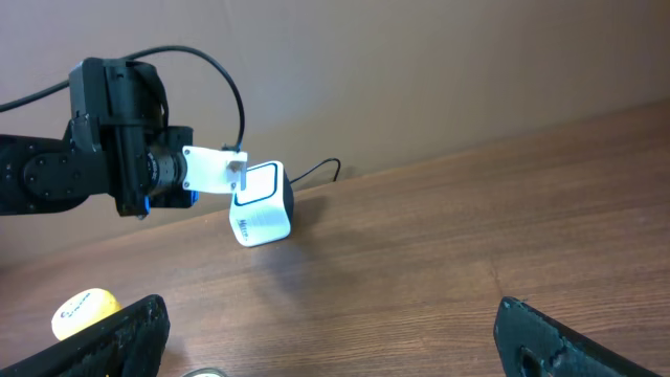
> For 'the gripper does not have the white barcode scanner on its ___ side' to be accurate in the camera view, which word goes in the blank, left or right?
right
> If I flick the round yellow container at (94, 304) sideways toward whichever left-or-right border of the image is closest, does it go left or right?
left
